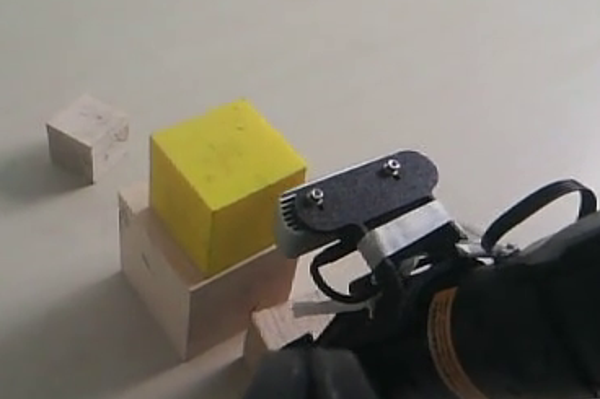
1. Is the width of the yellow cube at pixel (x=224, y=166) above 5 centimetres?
Yes.
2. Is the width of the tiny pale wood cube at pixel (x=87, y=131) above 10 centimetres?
No.
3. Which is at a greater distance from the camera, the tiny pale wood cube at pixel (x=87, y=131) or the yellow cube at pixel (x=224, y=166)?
The tiny pale wood cube.
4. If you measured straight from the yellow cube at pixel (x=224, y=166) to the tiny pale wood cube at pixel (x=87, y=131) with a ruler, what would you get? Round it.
~18 centimetres.
